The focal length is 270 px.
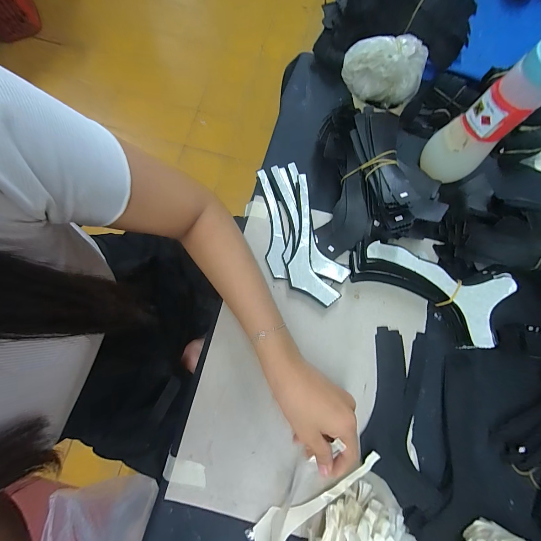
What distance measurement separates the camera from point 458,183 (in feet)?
1.314

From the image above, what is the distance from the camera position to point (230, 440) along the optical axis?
1.062 ft

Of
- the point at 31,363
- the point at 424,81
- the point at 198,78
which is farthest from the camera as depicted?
the point at 198,78

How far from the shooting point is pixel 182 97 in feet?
5.162

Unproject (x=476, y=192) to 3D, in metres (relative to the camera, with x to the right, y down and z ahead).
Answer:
(0.299, -0.114, 0.391)

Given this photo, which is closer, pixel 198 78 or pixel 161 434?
pixel 161 434

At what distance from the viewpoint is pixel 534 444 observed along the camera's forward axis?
12.83 inches

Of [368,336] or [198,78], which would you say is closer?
[368,336]

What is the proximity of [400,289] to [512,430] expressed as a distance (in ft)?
0.697

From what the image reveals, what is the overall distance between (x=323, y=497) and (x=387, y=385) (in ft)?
0.483

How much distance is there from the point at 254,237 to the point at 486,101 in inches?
12.01

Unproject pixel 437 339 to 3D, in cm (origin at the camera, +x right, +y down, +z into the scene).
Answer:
(22.0, 9.1, 35.6)

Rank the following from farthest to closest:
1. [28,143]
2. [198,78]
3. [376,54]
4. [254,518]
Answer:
[198,78], [376,54], [254,518], [28,143]

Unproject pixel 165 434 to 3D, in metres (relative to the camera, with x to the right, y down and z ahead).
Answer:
(-0.180, 0.280, 0.460)

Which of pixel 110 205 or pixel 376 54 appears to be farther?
pixel 376 54

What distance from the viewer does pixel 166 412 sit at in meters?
0.458

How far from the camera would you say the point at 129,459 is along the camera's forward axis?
454 millimetres

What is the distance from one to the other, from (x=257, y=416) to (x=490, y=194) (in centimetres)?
44.8

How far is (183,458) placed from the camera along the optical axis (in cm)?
31.6

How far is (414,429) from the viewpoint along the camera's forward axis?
0.331 metres

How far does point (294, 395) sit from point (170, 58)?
1843 mm

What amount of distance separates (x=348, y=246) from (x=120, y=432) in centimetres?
46.9

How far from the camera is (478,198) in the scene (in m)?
0.388
